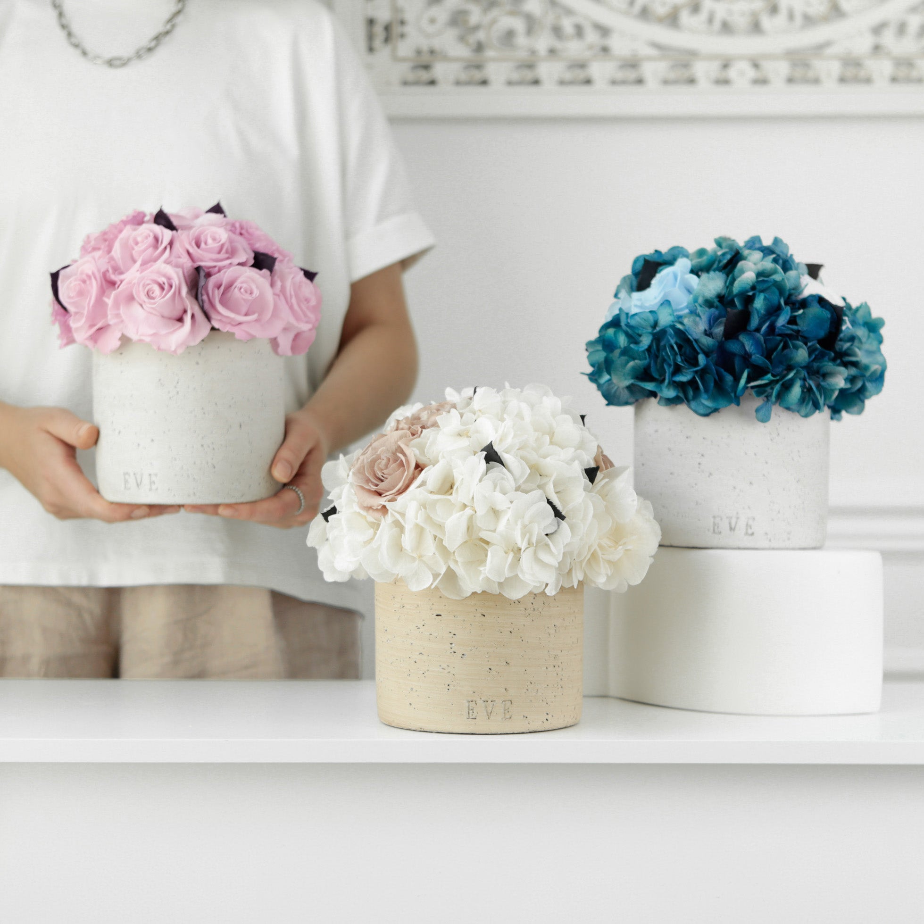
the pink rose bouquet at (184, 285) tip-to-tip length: 18.4 centimetres
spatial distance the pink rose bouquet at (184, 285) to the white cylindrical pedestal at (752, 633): 45.3 centimetres
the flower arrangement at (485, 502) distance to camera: 94.8 centimetres
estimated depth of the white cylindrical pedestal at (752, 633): 105.9 centimetres
